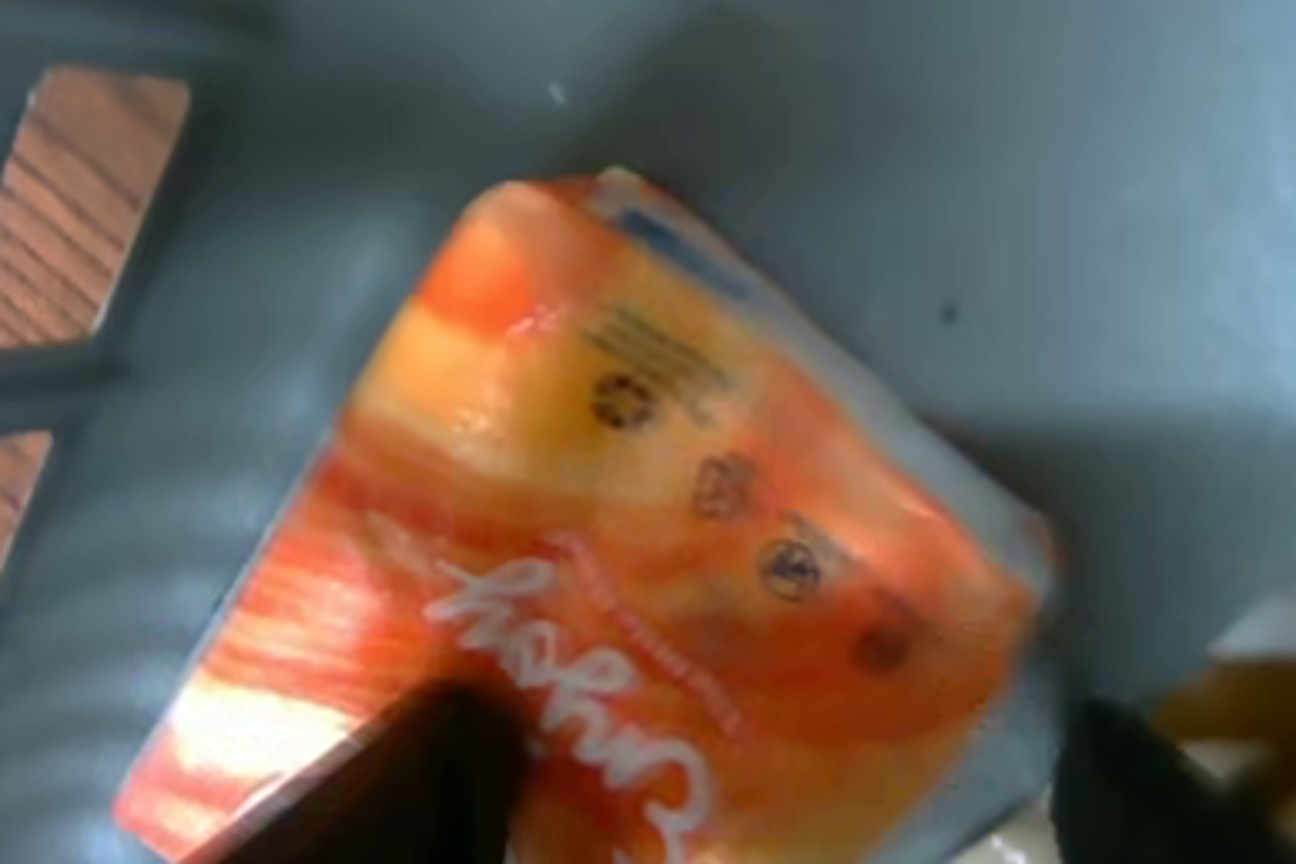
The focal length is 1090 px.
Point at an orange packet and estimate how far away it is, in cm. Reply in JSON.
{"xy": [634, 524], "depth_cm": 8.9}
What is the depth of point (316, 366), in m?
0.107
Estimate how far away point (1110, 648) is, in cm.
9.1
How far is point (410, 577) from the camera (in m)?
0.094
